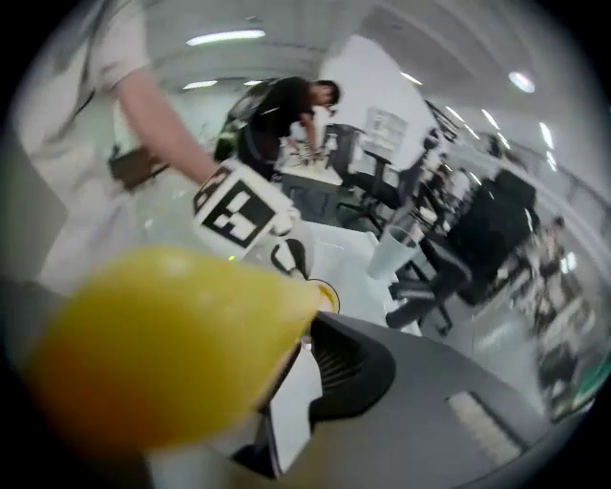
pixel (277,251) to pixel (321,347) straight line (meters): 0.139
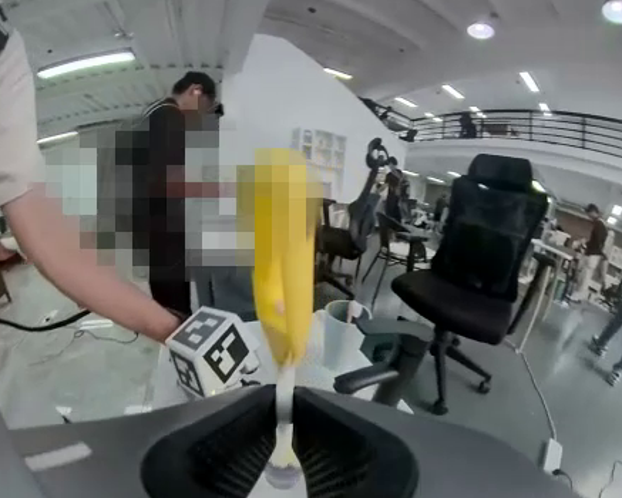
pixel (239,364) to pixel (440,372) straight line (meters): 1.025
